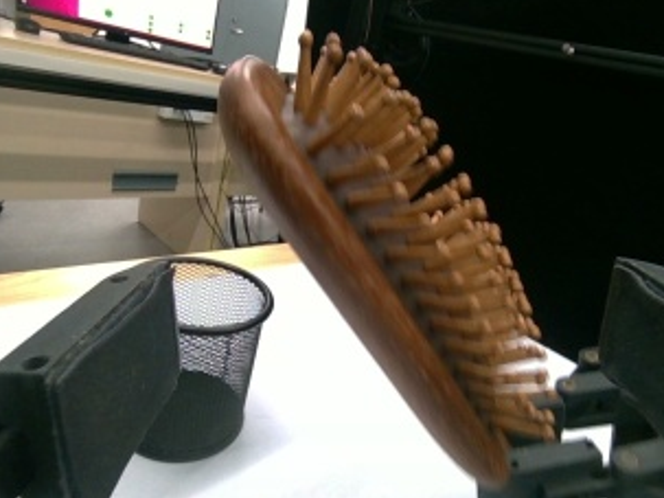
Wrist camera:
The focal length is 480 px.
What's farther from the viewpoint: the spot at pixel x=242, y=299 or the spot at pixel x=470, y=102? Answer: The spot at pixel x=470, y=102
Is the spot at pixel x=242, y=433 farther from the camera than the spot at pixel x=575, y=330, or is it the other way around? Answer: The spot at pixel x=575, y=330
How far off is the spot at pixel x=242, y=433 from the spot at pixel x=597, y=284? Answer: About 111 cm
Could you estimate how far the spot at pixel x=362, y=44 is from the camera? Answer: About 143 cm
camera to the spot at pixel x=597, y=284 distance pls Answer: About 116 cm
